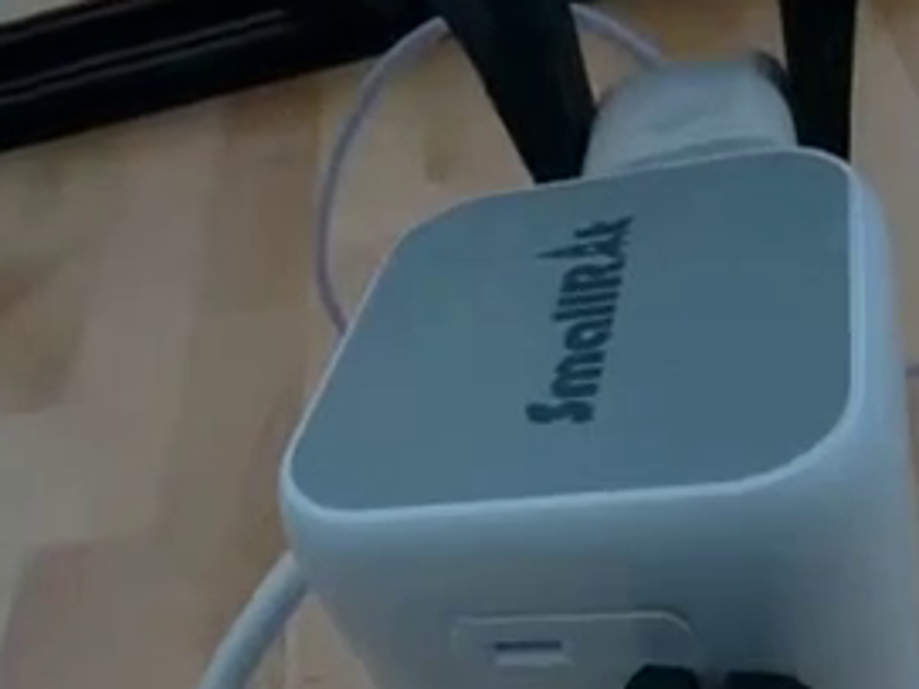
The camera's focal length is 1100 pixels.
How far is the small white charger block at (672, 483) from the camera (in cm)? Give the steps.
Physical size ≈ 5.6 cm
Opposite edges: (292, 546), (908, 445)
Apparent size = √((908 − 292)² + (546 − 445)²) = 624 px
Distance = focal length × physical size ÷ apparent size = 1100 × 5.6 ÷ 624 = 9.9 cm
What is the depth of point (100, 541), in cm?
32.1
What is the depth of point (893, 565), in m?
0.10
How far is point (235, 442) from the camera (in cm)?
33.4
